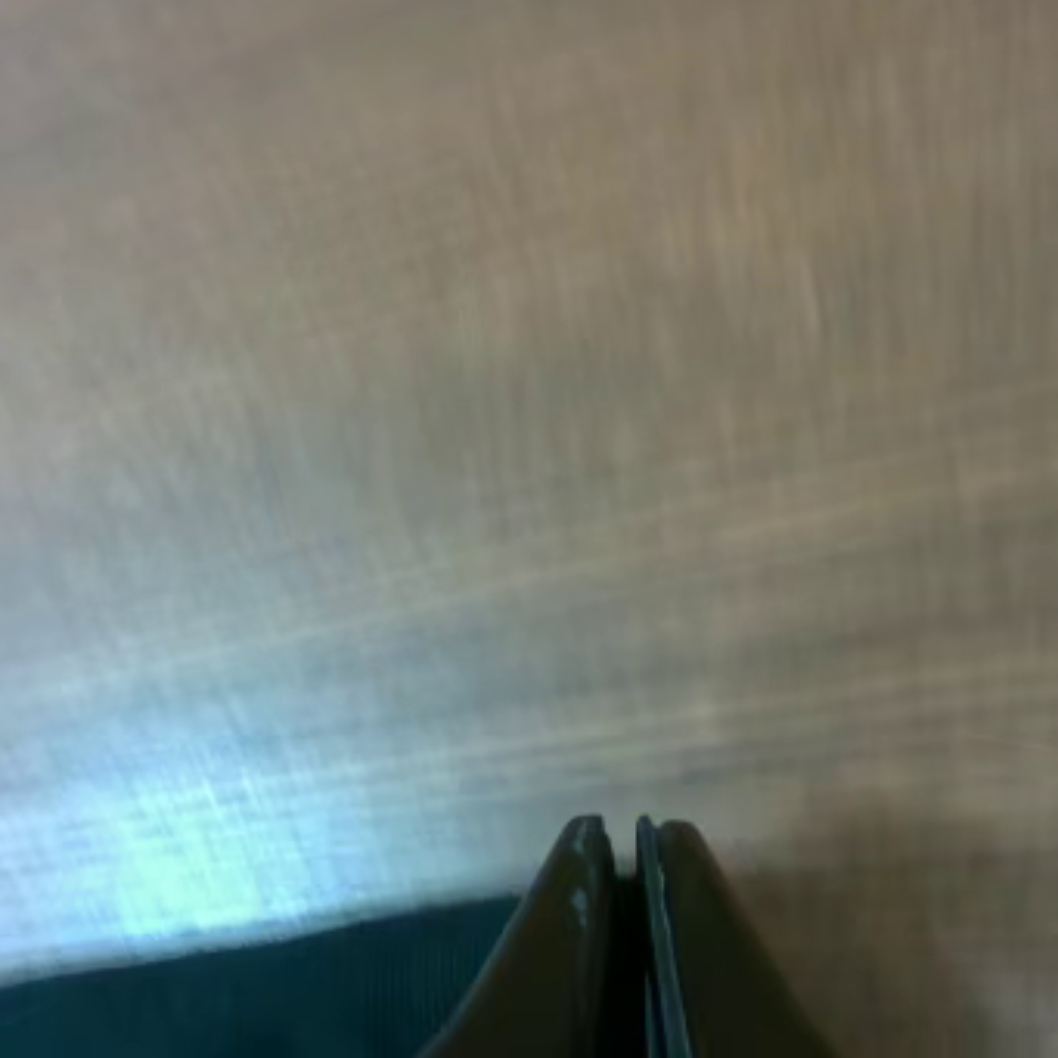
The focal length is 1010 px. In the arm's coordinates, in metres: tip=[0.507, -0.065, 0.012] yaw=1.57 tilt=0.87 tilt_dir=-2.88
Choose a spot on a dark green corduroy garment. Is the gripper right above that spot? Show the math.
Dark green corduroy garment: pixel (342, 994)
Going straight down, the gripper lands at: (706, 877)
Error right in the image ≈ -0.048 m
Error up in the image ≈ -0.014 m
Image right, in the arm's axes = (cos(yaw), sin(yaw)) = (cos(1.57), sin(1.57)) = (0.001, 1.000)
Image up, in the arm's axes = (-sin(yaw), cos(yaw)) = (-1.000, 0.001)
Move = error right * image right + error up * image up = -0.048 * (0.001, 1.000) + (-0.014) * (-1.000, 0.001) = (0.014, -0.048) m
Goal = tip + move = (0.507, -0.065) + (0.014, -0.048) = (0.521, -0.113) m
Length of the move = sqrt(0.014^2 + (-0.048)^2) = 0.050 m
Lined up (within 0.02 m)? 0.050 >= 0.02, so no
